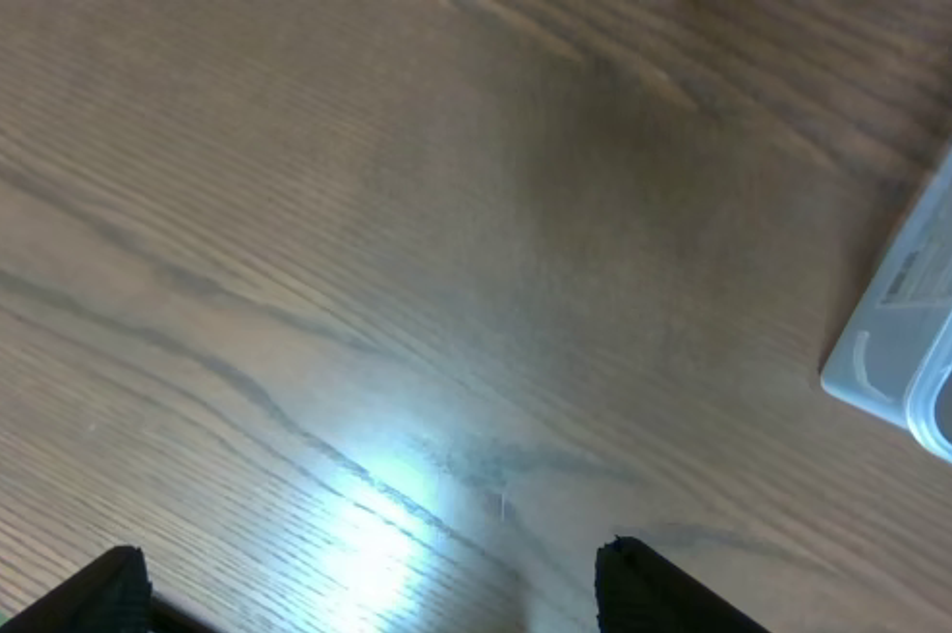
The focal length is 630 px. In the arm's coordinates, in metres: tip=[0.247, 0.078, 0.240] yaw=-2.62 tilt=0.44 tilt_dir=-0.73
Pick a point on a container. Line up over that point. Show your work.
Container: at (918, 365)
Spot straight below the gripper: (461, 391)
Gap right in the picture ≈ 0.169 m
Gap up in the picture ≈ 0.023 m
Picture right, in the arm's axes = (cos(yaw), sin(yaw)) = (cos(-2.62), sin(-2.62)) = (-0.867, -0.498)
Picture up, in the arm's axes = (-sin(yaw), cos(yaw)) = (0.498, -0.867)
Move = gap right × picture right + gap up × picture up = 0.169 × (-0.867, -0.498) + 0.023 × (0.498, -0.867) = (-0.135, -0.104) m
Target = tip + move = (0.247, 0.078) + (-0.135, -0.104) = (0.112, -0.026) m
Distance to move = √((-0.135)² + (-0.104)²) = 0.170 m
Lined up to begin with (within 0.02 m)? 0.170 ≥ 0.02, so no
